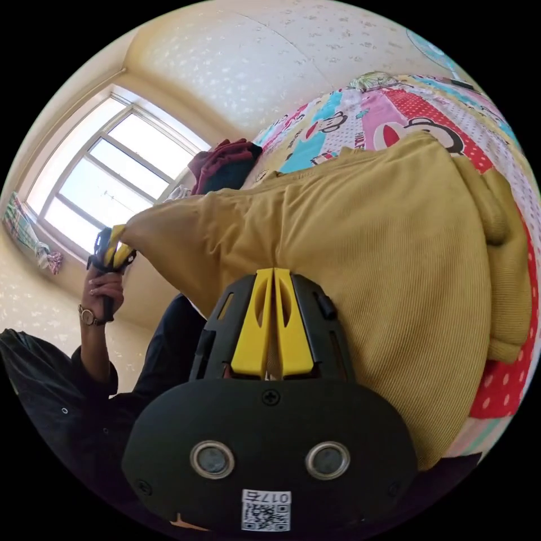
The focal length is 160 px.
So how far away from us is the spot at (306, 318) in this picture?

The depth is 7.9 cm.

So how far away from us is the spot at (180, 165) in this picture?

The depth is 126.1 cm.

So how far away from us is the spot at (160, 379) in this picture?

The depth is 25.6 cm.

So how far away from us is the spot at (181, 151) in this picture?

The depth is 122.3 cm.

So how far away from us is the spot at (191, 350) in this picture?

The depth is 32.4 cm.

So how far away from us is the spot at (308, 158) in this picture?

The depth is 27.2 cm.

